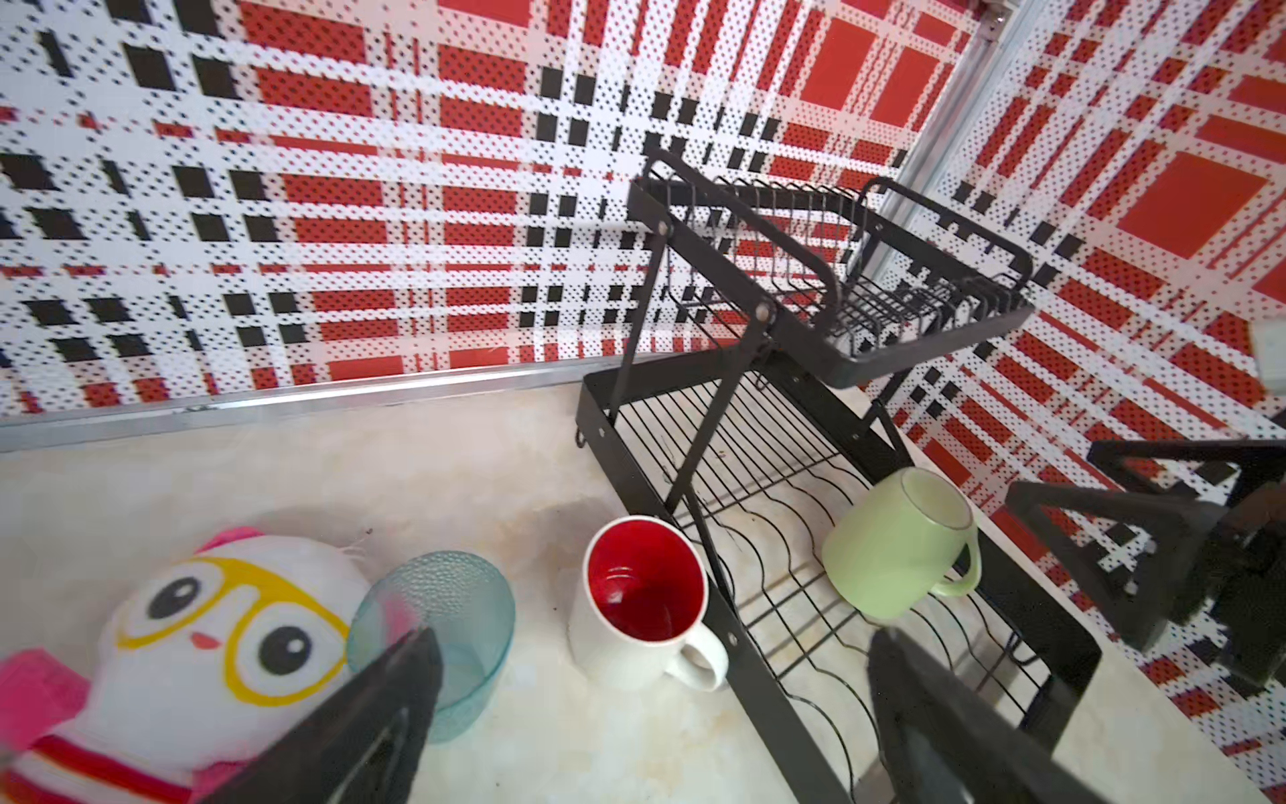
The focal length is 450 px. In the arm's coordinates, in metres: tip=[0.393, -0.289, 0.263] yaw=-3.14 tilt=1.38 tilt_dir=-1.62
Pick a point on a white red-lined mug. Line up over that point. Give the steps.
White red-lined mug: at (644, 606)
Where the gripper would land: below the picture
Error right in the picture ≈ 0.053 m
Error up in the picture ≈ 0.139 m
Picture right, in the arm's axes = (cos(yaw), sin(yaw)) = (cos(-3.14), sin(-3.14)) = (-1.000, -0.002)
Picture up, in the arm's axes = (-sin(yaw), cos(yaw)) = (0.002, -1.000)
Move = error right * picture right + error up * picture up = 0.053 * (-1.000, -0.002) + 0.139 * (0.002, -1.000) = (-0.053, -0.139) m
Target = tip + move = (0.393, -0.289) + (-0.053, -0.139) = (0.340, -0.428) m
Distance to move = sqrt((-0.053)^2 + (-0.139)^2) = 0.149 m
Lined up already (within 0.02 m)? 0.149 >= 0.02, so no
